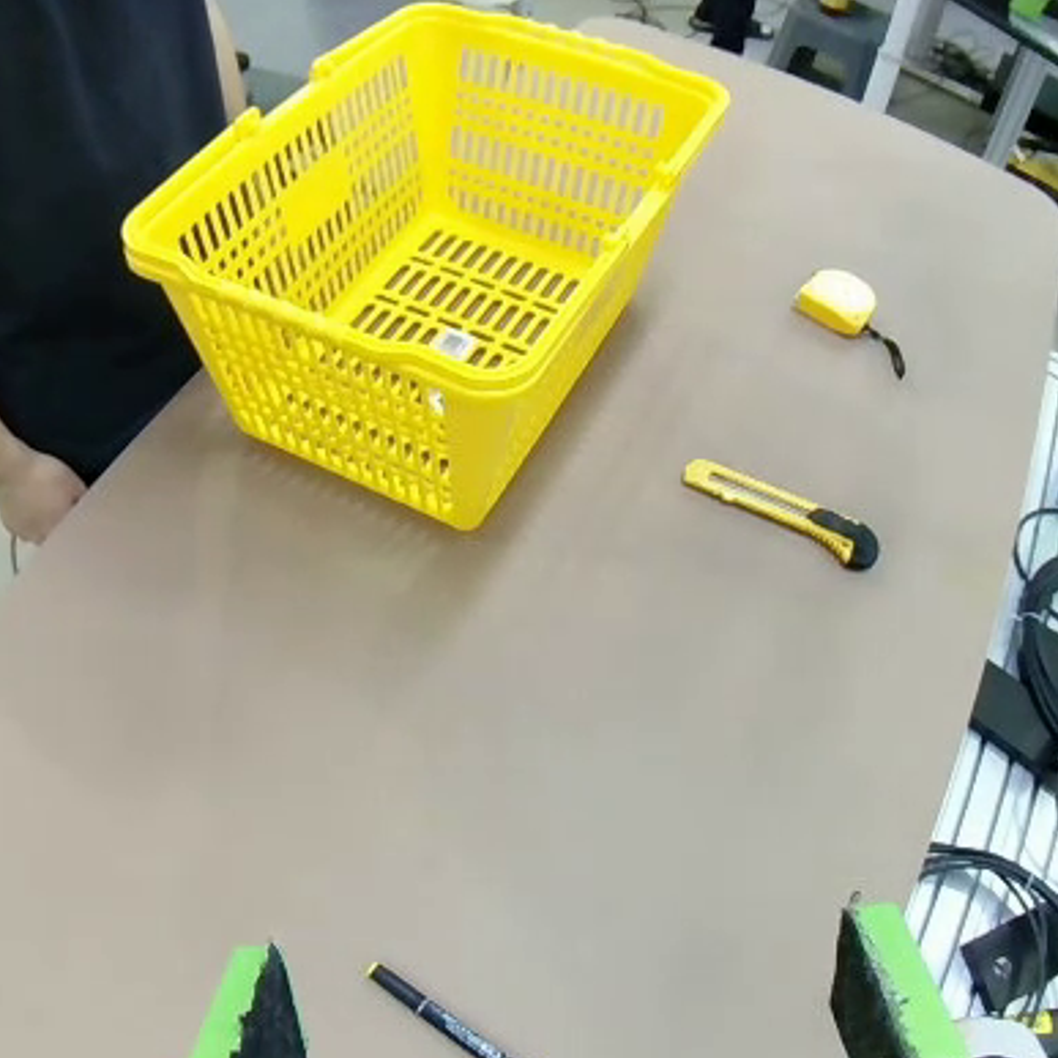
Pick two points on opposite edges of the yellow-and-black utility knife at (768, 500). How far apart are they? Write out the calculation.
Real size ≈ 14.2 cm
Edge pixels: (695, 463), (877, 557)
Apparent size = √((877 − 695)² + (557 − 463)²) = 205 px
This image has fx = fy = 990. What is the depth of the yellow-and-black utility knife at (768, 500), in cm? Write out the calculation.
Distance from the camera = focal length × real size / apparent size = 990 × 14.2 / 205 = 68.6 cm
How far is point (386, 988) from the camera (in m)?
0.500
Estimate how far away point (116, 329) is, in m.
0.745
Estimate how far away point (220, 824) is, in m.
0.541
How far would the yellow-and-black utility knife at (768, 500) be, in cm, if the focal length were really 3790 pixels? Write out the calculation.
Distance from the camera = focal length × real size / apparent size = 3790 × 14.2 / 205 = 262.5 cm
